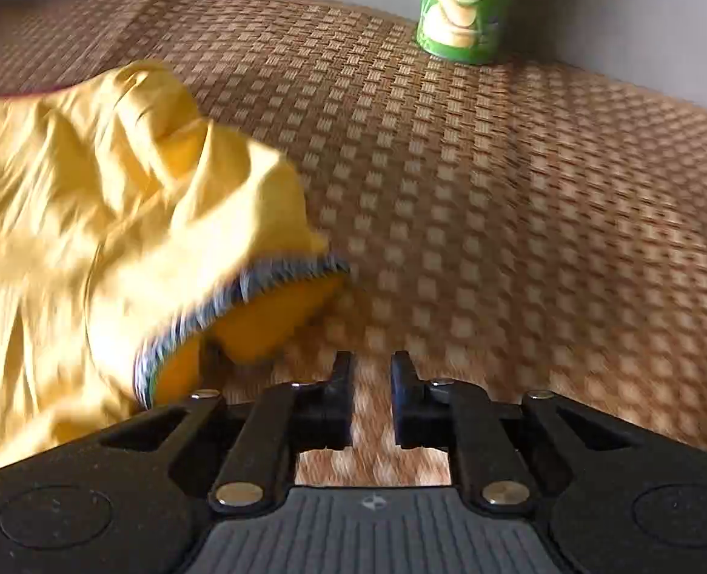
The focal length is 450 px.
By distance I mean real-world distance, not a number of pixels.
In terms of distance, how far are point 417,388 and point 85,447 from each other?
0.237ft

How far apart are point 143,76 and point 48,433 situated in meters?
0.190

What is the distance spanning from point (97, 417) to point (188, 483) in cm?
11.8

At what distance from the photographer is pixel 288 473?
0.221ft

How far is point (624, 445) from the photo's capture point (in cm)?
6.6

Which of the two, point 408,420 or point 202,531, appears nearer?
point 202,531

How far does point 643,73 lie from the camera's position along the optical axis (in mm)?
305

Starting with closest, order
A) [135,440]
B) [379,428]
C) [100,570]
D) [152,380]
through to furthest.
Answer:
1. [100,570]
2. [135,440]
3. [152,380]
4. [379,428]

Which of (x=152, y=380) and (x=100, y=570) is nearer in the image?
(x=100, y=570)

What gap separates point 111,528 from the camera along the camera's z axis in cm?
4.8

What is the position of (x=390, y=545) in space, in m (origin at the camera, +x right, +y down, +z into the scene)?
(0.004, 0.033, 0.050)

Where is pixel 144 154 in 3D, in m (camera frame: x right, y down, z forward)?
(-0.102, -0.063, 0.196)

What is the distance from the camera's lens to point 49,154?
20.8 centimetres

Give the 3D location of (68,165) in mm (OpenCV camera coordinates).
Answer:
(-160, -66, 209)

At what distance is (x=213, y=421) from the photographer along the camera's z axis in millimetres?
82

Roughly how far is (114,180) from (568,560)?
0.232 metres

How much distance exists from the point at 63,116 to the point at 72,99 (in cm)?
1.2

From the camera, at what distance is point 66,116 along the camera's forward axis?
0.220 metres

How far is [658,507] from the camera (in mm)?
47

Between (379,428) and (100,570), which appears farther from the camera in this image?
(379,428)

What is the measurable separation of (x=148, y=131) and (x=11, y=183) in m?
0.108

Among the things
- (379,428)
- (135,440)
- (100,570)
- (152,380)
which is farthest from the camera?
(379,428)

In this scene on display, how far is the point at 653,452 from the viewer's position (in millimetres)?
60
